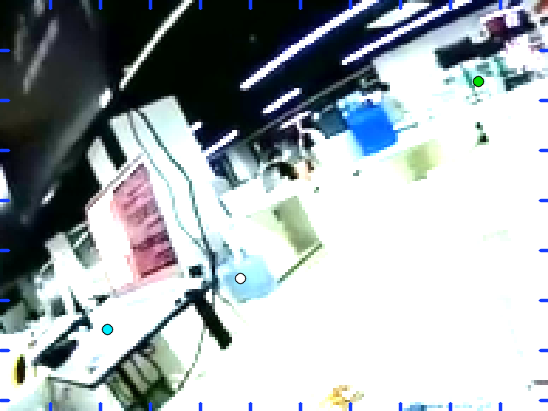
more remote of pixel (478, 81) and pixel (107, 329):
pixel (478, 81)
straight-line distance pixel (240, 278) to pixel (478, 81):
12.2 feet
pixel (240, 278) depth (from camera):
12.6 feet
